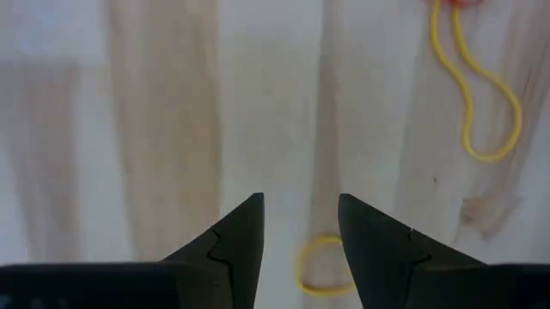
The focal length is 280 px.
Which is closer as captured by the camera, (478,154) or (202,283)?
(202,283)

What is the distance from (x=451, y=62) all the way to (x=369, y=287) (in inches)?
4.45

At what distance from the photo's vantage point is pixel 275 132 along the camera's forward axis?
128 millimetres

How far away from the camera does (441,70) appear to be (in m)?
0.132

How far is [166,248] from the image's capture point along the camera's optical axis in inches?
5.38

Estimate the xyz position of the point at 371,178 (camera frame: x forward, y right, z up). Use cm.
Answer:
(14.3, 4.9, -1.1)

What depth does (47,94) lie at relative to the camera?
0.109 meters

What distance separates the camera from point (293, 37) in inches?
4.62

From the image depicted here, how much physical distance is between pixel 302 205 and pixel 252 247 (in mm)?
67

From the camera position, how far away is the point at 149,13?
10.6 cm

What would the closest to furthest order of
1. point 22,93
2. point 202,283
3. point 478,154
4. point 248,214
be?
point 202,283, point 248,214, point 22,93, point 478,154

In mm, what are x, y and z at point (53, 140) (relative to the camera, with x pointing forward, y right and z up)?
(114, -93, 7)

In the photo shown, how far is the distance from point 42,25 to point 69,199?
0.071m

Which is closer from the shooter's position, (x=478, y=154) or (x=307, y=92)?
(x=307, y=92)

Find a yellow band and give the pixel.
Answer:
(481,112)

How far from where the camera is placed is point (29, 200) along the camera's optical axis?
0.392 feet

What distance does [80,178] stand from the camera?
120 mm

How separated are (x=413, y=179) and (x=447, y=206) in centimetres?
3.0
